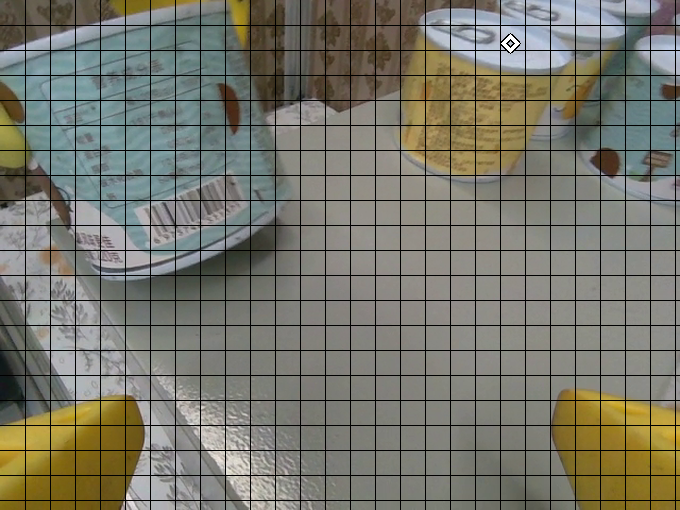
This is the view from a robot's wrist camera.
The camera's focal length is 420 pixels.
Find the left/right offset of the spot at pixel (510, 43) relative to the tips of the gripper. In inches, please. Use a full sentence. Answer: The side-to-side move that centers the gripper on the spot at pixel (510, 43) is 3.3 inches to the right.
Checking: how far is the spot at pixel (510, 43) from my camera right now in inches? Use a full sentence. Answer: In camera coordinates, the spot at pixel (510, 43) has a depth of 8.1 inches.
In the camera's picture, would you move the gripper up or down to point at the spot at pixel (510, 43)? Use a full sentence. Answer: To point right at the spot at pixel (510, 43), the image-frame shift for the gripper is up.
